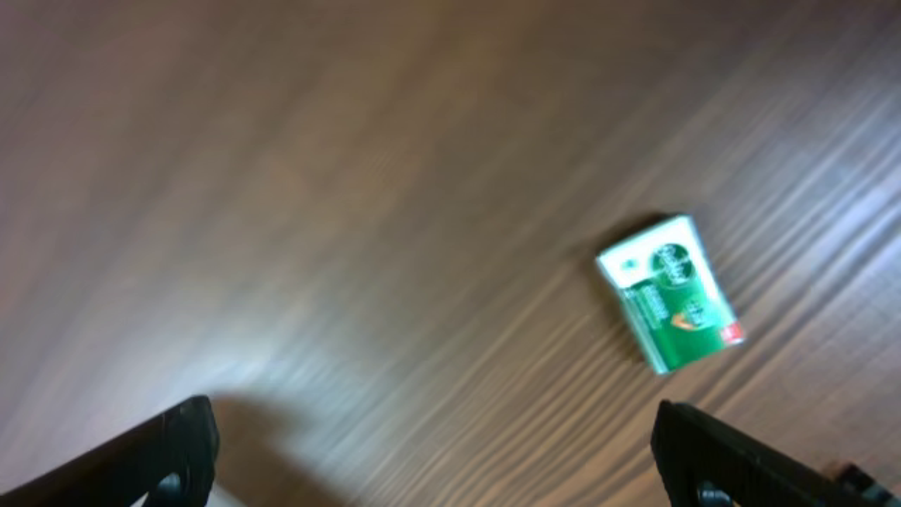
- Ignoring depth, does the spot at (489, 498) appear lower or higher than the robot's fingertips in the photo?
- lower
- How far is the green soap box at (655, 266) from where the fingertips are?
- 22.6 centimeters
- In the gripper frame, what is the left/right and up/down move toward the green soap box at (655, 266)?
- right by 12.7 centimeters and down by 5.3 centimeters
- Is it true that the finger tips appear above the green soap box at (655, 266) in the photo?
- no
